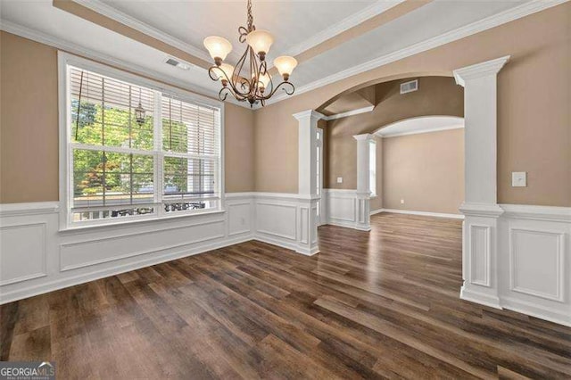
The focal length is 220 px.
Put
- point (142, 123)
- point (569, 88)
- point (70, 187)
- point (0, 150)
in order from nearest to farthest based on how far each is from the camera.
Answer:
point (569, 88), point (0, 150), point (70, 187), point (142, 123)

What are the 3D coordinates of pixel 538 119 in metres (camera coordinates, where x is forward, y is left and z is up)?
(1.96, -2.26, 0.62)

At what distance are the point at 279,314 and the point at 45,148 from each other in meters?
3.08

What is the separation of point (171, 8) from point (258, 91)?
4.04ft

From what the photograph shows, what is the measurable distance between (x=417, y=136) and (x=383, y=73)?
5897 mm

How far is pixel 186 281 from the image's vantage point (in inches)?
107

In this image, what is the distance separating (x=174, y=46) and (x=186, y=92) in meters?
0.81

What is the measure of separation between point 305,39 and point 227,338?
130 inches

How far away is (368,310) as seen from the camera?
2088 mm

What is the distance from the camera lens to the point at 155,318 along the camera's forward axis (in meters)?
1.97

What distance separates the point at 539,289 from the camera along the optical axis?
1979 millimetres

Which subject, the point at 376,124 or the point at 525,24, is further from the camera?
the point at 376,124

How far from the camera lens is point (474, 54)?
2.24 meters

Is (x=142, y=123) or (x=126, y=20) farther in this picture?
(x=142, y=123)

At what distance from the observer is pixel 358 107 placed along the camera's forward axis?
525cm

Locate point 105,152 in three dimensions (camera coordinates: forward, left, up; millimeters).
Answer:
(2840, 2317, 489)

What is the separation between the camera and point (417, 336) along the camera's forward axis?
174cm

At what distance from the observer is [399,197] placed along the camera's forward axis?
320 inches

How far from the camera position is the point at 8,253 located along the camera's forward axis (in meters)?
2.24

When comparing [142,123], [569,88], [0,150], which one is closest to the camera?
[569,88]

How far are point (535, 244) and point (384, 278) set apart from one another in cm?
142

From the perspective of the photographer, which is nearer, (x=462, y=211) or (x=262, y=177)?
(x=462, y=211)

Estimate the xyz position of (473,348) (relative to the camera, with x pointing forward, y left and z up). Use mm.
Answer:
(1611, -1373, -1158)
